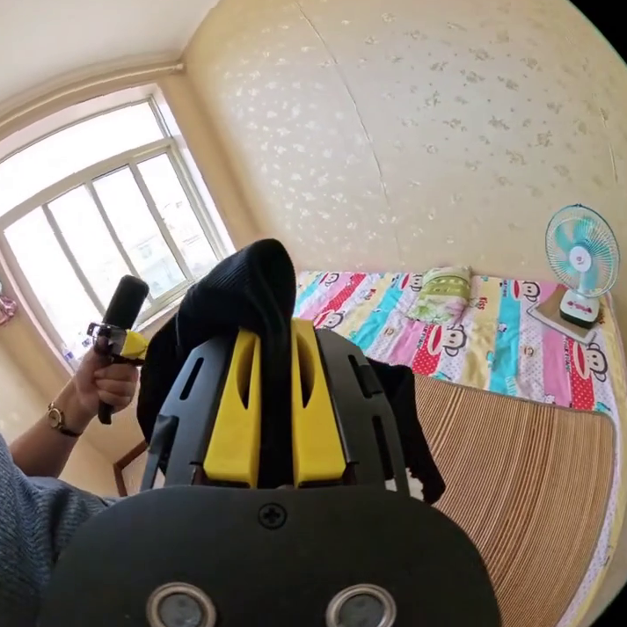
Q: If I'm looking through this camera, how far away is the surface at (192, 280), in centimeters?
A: 191.6 centimeters
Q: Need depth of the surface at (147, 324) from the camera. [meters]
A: 1.612 meters
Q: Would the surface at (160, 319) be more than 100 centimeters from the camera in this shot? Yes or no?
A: yes
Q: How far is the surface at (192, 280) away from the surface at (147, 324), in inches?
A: 21.5 inches
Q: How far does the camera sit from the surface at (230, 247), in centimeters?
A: 207.5 centimeters
